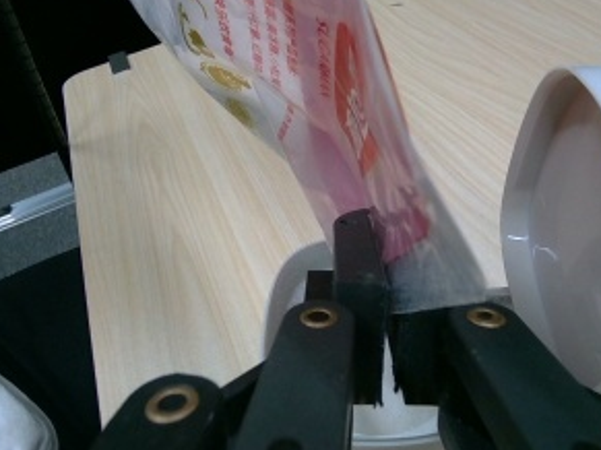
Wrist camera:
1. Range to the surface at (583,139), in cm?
10.7 centimeters
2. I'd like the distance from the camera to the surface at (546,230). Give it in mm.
128 millimeters
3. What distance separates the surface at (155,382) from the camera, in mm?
63 millimeters
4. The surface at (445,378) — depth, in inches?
3.1 inches
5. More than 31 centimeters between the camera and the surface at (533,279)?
no
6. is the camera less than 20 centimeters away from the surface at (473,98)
no
